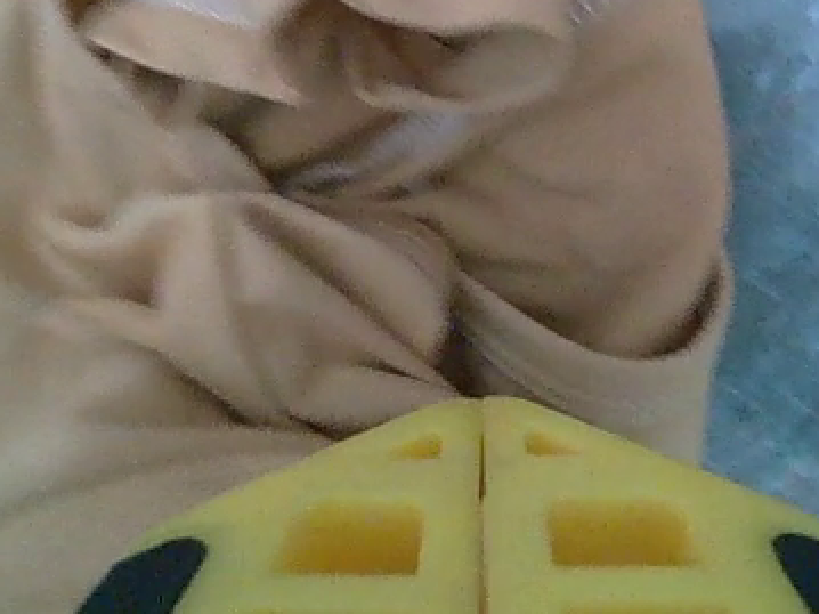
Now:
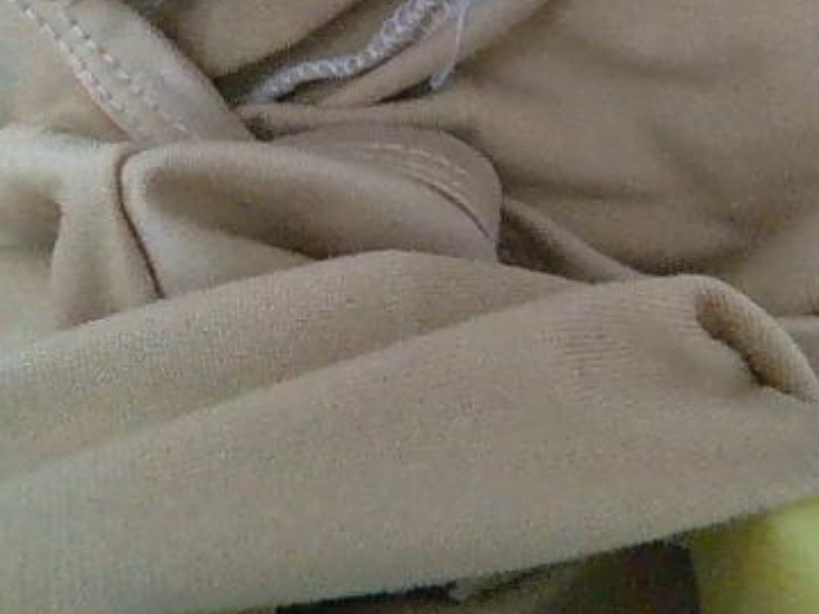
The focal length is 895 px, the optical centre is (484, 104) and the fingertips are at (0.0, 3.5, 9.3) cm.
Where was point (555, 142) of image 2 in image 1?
[490, 232]
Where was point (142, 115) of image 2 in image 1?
[217, 190]
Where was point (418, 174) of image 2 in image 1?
[401, 247]
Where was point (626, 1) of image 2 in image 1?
[534, 145]
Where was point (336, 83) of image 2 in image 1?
[345, 183]
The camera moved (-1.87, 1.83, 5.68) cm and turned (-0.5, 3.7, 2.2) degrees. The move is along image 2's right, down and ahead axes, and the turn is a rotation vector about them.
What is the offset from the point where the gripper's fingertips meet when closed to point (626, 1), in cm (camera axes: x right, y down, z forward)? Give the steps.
In image 1: (534, 145)
Lens distortion: small
With the camera's turn undone = (534, 145) rotated by (0.5, -3.7, -2.2) degrees = (478, 136)
Disparity in x = 478 - 626 = -148 px
Pixels from centre = 478 - 484 = -6 px
Depth = (focal length * move right - pixels from centre * move ahead) / disparity = (895 * (-1.87) - (-6) * 5.68) / (-148) = (-1673.65 - (-34.08)) / (-148) = -1639.57 / (-148) = 11.1 cm
Right of the camera = (x - centre x) * depth / focal length = (626 - 484) * 11.1 / 895 = 1.8 cm
Down from the camera = (y - centre y) * depth / focal length = (1 - 104) * 11.1 / 895 = -1.3 cm
From the fingertips = (right, down, depth) - fingertips = (1.8, -1.3, 11.1) - (0.0, 3.5, 9.3) = (1.8, -4.8, 1.8) cm
Between the fingers? no
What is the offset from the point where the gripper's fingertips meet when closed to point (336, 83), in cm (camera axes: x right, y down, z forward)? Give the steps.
In image 1: (345, 183)
Lens distortion: small
With the camera's turn undone = (345, 183) rotated by (0.5, -3.7, -2.2) degrees = (288, 182)
Disparity in y = 182 - 83 = 99 px
Pixels from centre = 182 - 104 = 78 px
Depth = (focal length * move down - pixels from centre * move ahead) / disparity = (895 * 1.83 - 78 * 5.68) / 99 = (1637.85 - 443.04) / 99 = 1194.81 / 99 = 12.1 cm
Right of the camera = (x - centre x) * depth / focal length = (336 - 484) * 12.1 / 895 = -2.0 cm
Down from the camera = (y - centre y) * depth / focal length = (83 - 104) * 12.1 / 895 = -0.3 cm
From the fingertips = (right, down, depth) - fingertips = (-2.0, -0.3, 12.1) - (0.0, 3.5, 9.3) = (-2.0, -3.8, 2.8) cm
Between the fingers? no
